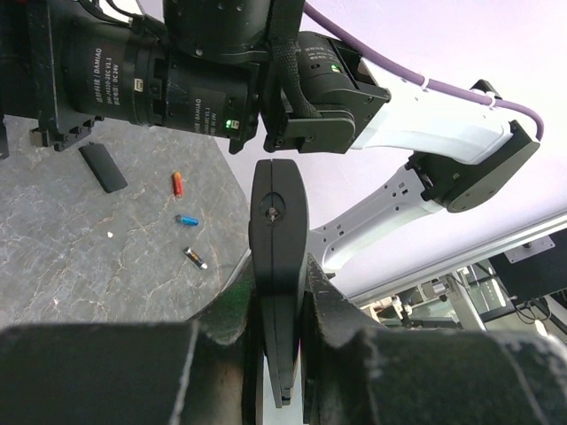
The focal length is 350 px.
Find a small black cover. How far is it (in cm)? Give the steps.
Location: (95, 154)
Opposite edges: (89, 144), (117, 189)
Span in pixels = sqrt((117 - 89)^2 + (189 - 144)^2) = 53 px
Real span: about 5.7 cm
Depth = focal length * real span / span in pixels = 350 * 5.7 / 53 = 37.6 cm
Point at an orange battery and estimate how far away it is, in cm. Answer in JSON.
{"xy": [178, 181], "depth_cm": 53.0}
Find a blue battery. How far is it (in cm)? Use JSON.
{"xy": [186, 220], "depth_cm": 50.4}
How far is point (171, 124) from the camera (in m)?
0.221
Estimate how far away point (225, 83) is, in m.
0.205
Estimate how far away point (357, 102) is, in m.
0.232
